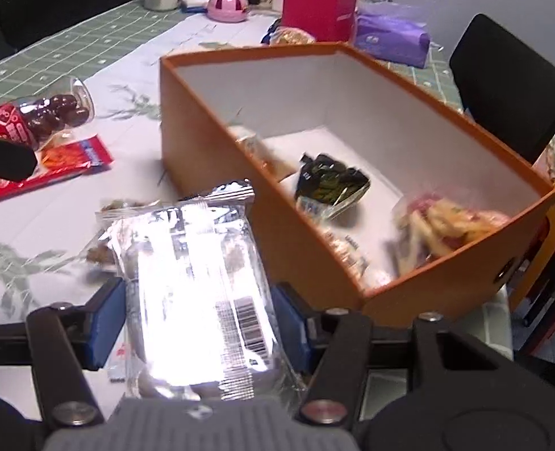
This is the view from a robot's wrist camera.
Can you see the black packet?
yes

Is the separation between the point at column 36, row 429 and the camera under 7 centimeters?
yes

